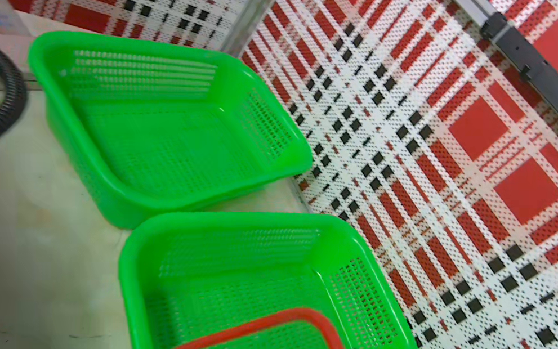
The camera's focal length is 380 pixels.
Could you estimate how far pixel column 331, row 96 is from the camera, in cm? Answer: 76.5 cm.
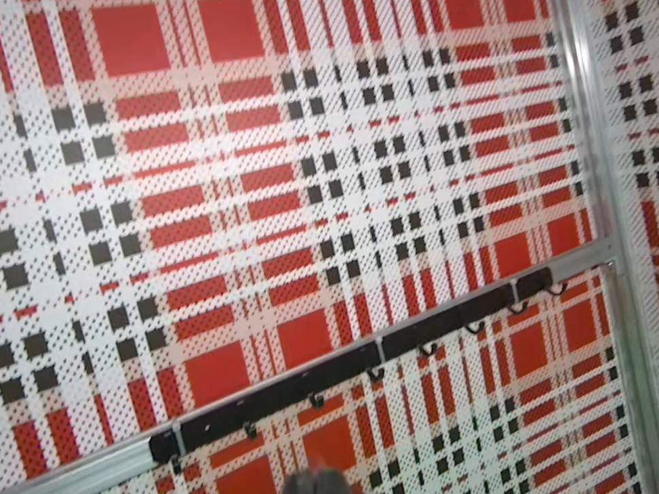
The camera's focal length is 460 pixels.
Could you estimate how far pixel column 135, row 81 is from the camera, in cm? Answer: 49.0 cm.
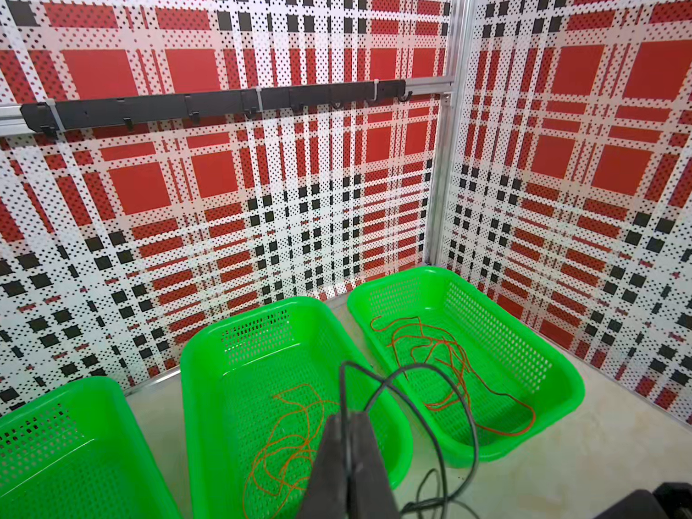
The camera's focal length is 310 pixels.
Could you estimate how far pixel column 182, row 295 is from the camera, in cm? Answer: 61.3 cm.
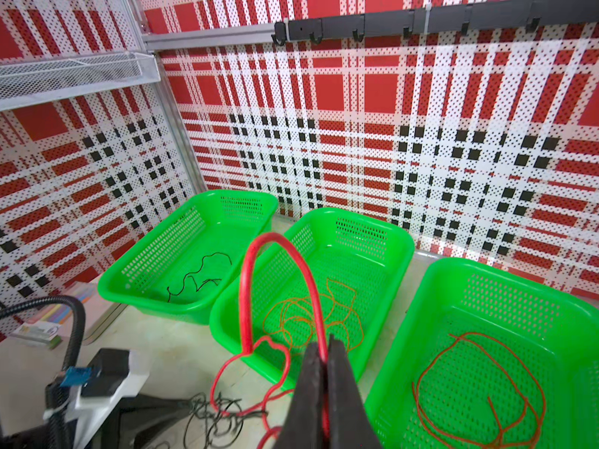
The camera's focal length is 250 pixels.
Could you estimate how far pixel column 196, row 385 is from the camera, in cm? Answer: 44.3 cm.
